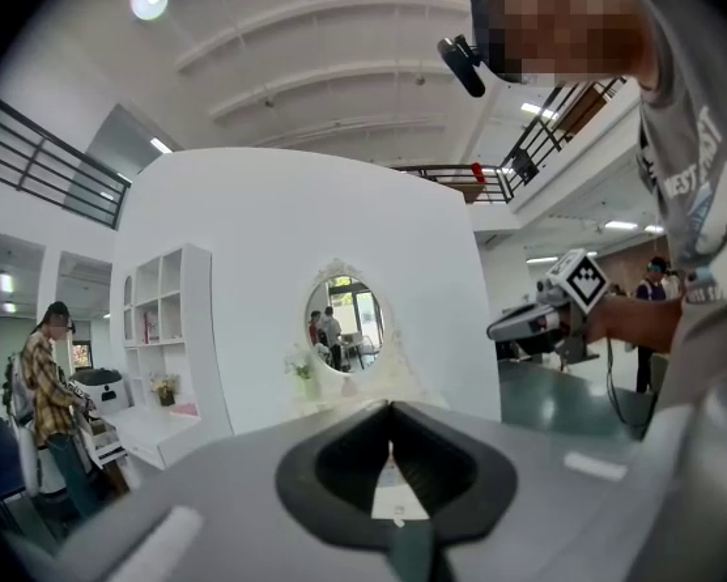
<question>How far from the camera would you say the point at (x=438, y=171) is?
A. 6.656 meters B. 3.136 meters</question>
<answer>B</answer>
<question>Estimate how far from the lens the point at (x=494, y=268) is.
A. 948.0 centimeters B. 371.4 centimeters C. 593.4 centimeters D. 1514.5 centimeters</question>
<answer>B</answer>
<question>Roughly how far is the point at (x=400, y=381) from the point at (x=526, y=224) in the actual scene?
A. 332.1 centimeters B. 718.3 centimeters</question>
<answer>A</answer>
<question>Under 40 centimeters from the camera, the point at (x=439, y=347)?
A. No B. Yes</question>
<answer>A</answer>
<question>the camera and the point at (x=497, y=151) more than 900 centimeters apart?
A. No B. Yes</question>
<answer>A</answer>
